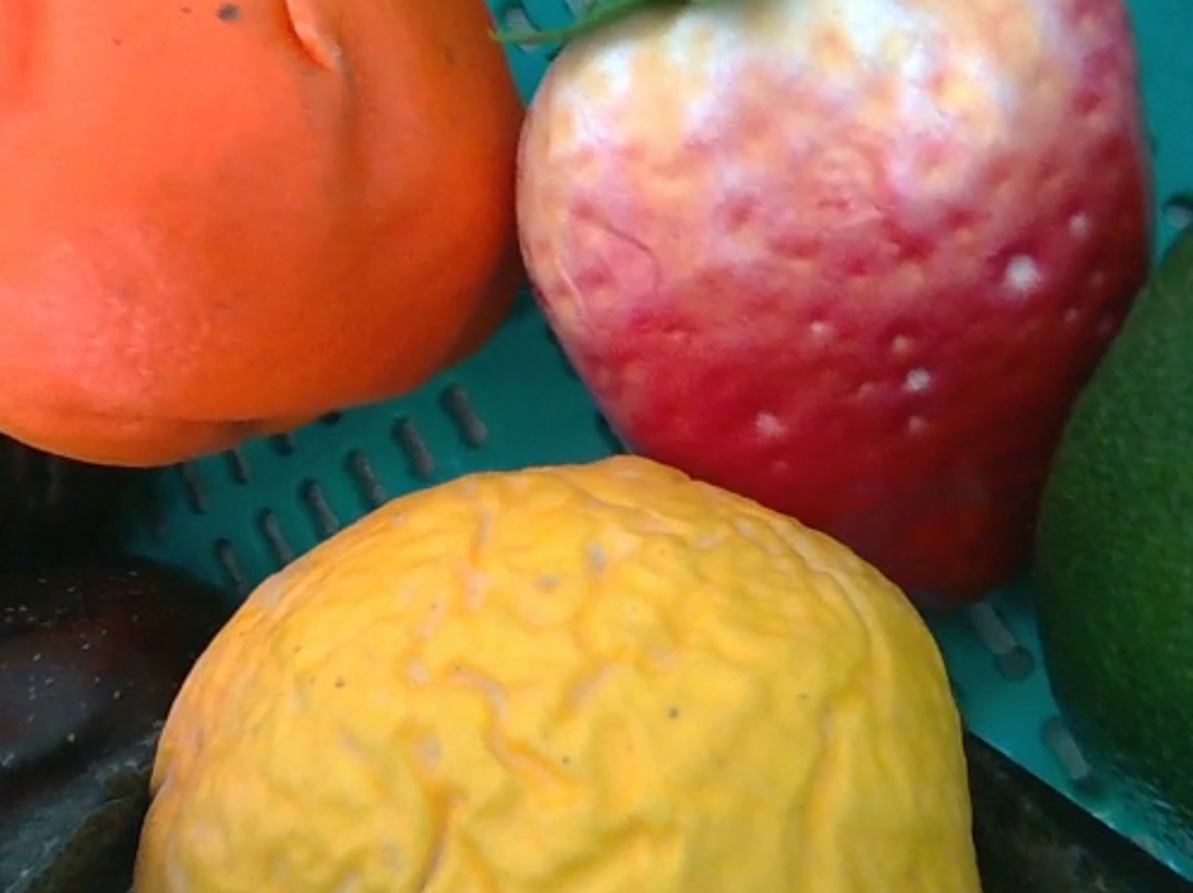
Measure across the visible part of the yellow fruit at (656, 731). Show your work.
Real size ≈ 6.6 cm
Edge pixels: (166, 731), (959, 731)
Size in pixels = 959 - 166 = 793 px
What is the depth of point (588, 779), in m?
0.061
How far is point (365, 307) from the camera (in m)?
0.090
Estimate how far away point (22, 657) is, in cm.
10.0
